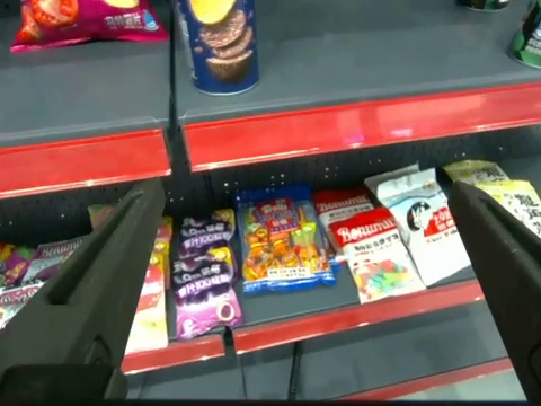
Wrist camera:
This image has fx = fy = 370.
Seen from the camera, of the point at (160,47) and the point at (482,115) the further one is the point at (160,47).
Comparing the point at (149,301) with the point at (120,89), the nearer to the camera is the point at (120,89).
The photo places the point at (245,77) at a depth of 34.1 cm.
The distance from the camera to the point at (331,106) is 32.9 cm.
The point at (188,54) is at a depth of 33.9 cm.
The vector from the point at (482,115) to the point at (160,47) has a length of 35.3 cm.
